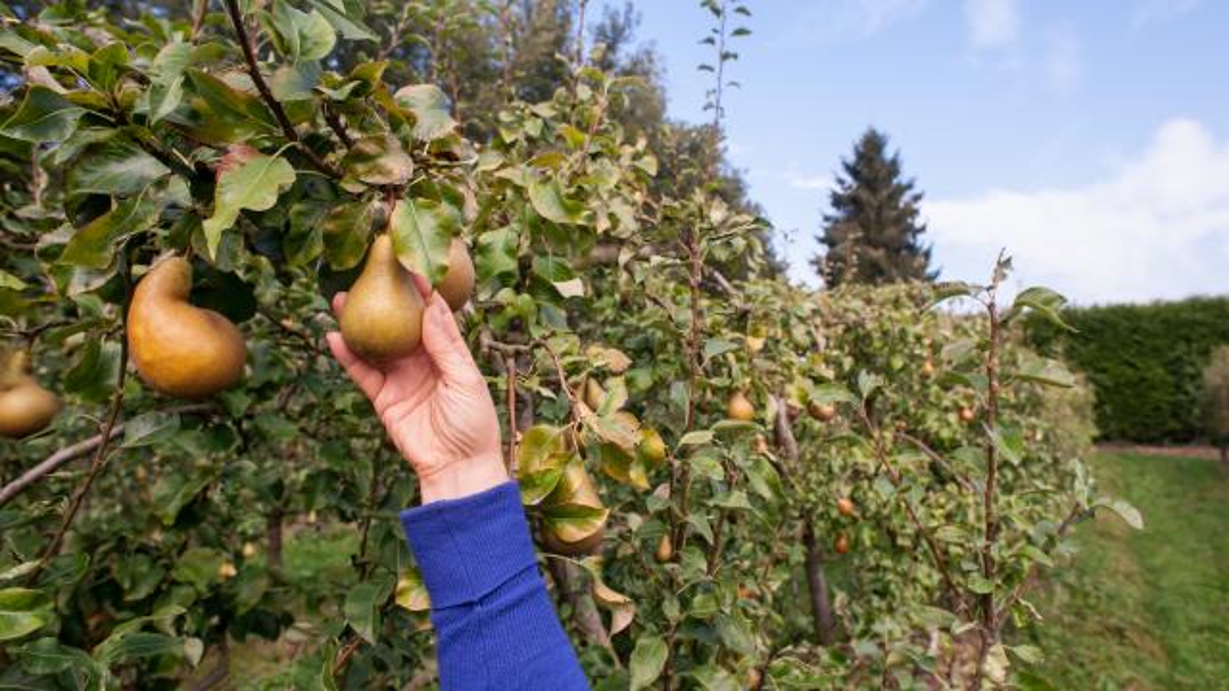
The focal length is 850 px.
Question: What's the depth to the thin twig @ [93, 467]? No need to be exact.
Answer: 71 cm

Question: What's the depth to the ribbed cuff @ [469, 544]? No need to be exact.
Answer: 64 cm

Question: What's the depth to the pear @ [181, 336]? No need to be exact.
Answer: 63 cm

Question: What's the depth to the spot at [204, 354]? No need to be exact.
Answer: 64 cm

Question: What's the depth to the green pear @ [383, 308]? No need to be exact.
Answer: 60 cm

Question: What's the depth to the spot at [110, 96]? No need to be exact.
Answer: 56 cm

